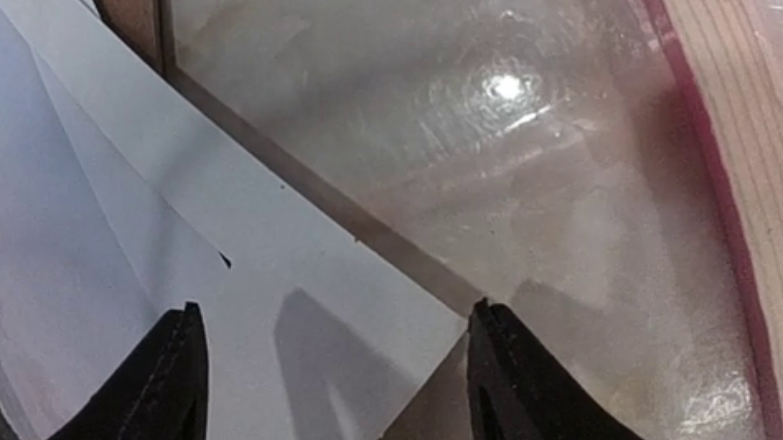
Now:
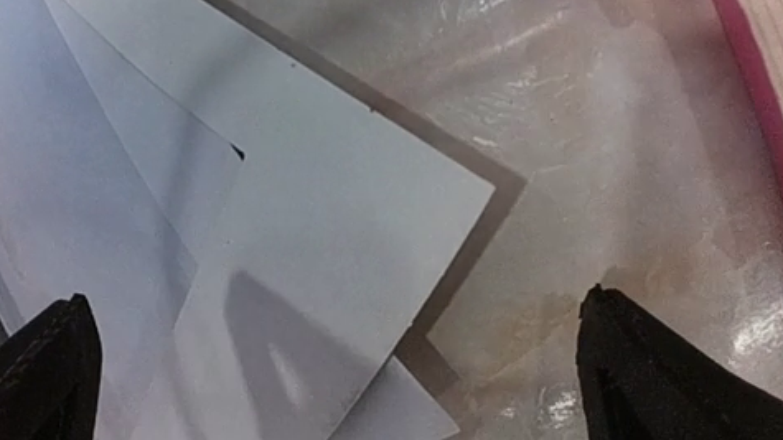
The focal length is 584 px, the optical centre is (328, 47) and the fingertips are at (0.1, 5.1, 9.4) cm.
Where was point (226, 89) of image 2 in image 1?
[216, 195]
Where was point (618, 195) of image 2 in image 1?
[590, 322]
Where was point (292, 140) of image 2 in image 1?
[277, 253]
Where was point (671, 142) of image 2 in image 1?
[645, 278]
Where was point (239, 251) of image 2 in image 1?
[220, 353]
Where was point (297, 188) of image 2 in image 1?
[280, 298]
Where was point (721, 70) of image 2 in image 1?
[699, 212]
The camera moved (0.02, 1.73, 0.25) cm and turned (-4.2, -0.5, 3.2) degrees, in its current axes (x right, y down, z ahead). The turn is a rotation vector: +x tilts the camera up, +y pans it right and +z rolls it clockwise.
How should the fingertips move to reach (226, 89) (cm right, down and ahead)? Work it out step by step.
Match in image 1: (216, 195)
Lens distortion: small
Corrected for the turn = (216, 195) rotated by (4.2, 0.5, -3.2) degrees = (230, 156)
Shift in y = 156 - 89 = 67 px
Pixels from centre = 156 - 47 = 109 px
Depth = (focal length * move down - pixels from centre * move ahead) / shift = (584 * 1.73 - 109 * 0.25) / 67 = (1010.32 - 27.25) / 67 = 983.07 / 67 = 14.7 cm
Right of the camera = (x - centre x) * depth / focal length = (226 - 328) * 14.7 / 584 = -2.6 cm
Down from the camera = (y - centre y) * depth / focal length = (89 - 47) * 14.7 / 584 = 1.1 cm
Offset = (right, down, depth) - fingertips = (-2.6, 1.1, 14.7) - (0.1, 5.1, 9.4) = (-2.7, -4.0, 5.3) cm
Would the fingertips close on that exact spot? no
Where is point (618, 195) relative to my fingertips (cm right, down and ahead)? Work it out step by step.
Match in image 1: (590, 322)
Lens distortion: too large to triangulate
Depth ~ 10.5 cm
Right of the camera ~ 5.9 cm
Down from the camera ~ 3.0 cm
Offset = (right, down, depth) - fingertips = (5.9, 3.0, 10.5) - (0.1, 5.1, 9.4) = (5.8, -2.1, 1.1) cm
Would the fingertips close on that exact spot? no
